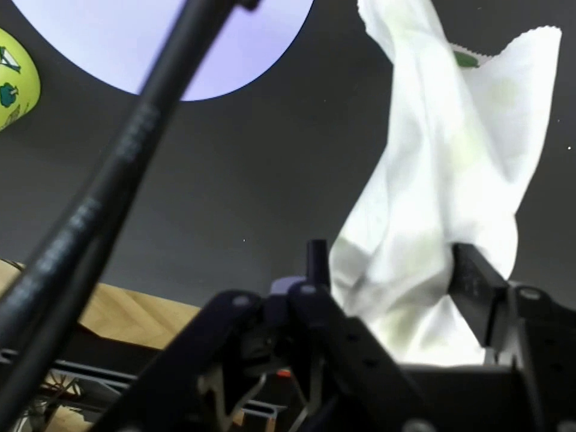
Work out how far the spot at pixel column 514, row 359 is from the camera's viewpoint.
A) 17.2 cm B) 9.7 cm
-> B) 9.7 cm
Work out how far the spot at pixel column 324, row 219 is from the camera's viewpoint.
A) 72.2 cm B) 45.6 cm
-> B) 45.6 cm
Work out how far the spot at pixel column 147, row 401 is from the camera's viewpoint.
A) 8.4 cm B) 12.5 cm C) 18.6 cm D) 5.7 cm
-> A) 8.4 cm
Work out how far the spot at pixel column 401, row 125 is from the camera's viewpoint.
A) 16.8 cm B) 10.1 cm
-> A) 16.8 cm
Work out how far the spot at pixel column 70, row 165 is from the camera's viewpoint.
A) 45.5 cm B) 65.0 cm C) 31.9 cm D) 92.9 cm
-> A) 45.5 cm
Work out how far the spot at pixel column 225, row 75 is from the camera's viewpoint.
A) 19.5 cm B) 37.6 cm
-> B) 37.6 cm
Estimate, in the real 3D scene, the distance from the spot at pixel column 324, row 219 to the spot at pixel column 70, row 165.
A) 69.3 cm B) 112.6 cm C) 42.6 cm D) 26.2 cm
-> D) 26.2 cm
